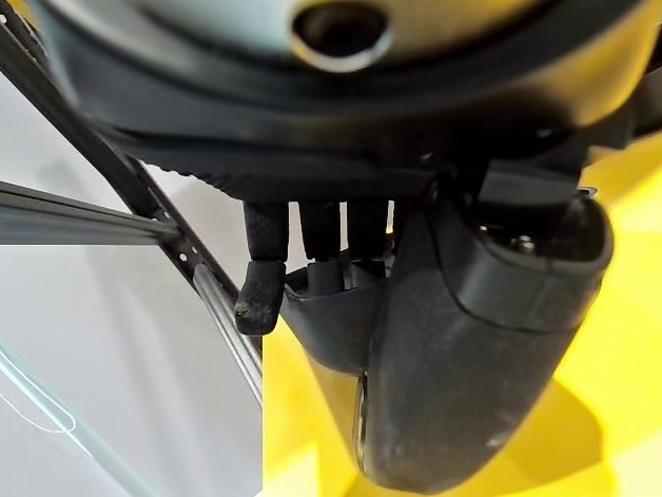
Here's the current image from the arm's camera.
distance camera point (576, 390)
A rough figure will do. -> Around 133 millimeters.
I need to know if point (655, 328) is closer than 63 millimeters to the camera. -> No
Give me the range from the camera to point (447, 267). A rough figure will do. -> Roughly 63 millimeters.
